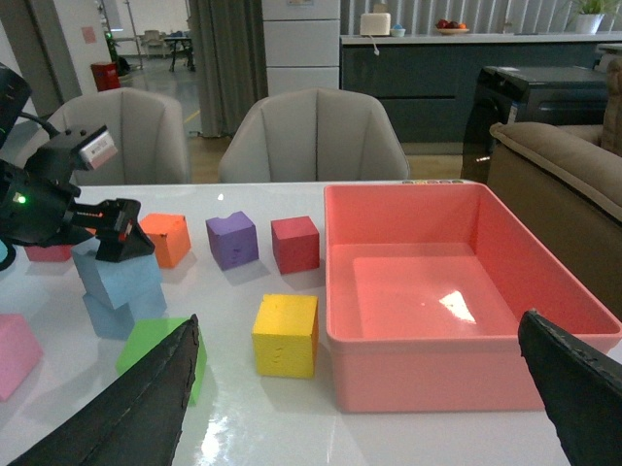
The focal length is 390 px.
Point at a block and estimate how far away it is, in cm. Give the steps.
Position in the image: (286, 322)
Opposite edges: (283, 375), (286, 295)
Size in the image = √((286 − 283)² + (375 − 295)²) = 80 px
Actual size ≈ 8.4 cm
Depth = focal length × actual size / size in the image = 390 × 8.4 / 80 = 41.0 cm
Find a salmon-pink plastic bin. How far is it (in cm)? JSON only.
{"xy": [434, 271], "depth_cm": 56.5}
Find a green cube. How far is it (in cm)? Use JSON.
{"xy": [150, 332], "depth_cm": 37.7}
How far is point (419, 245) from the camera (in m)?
0.627
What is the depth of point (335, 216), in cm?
61.4
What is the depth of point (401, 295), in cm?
52.1
